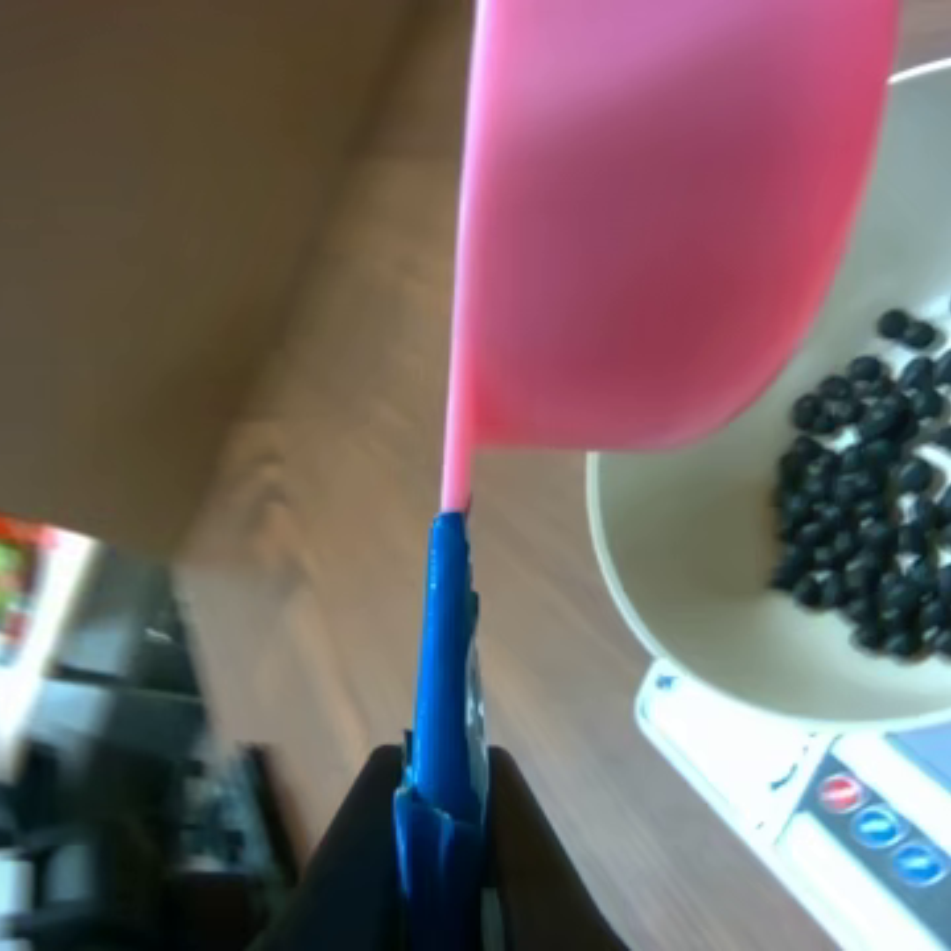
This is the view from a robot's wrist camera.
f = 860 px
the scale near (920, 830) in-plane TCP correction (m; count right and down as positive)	[+0.133, +0.119]
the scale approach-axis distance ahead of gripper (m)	0.104
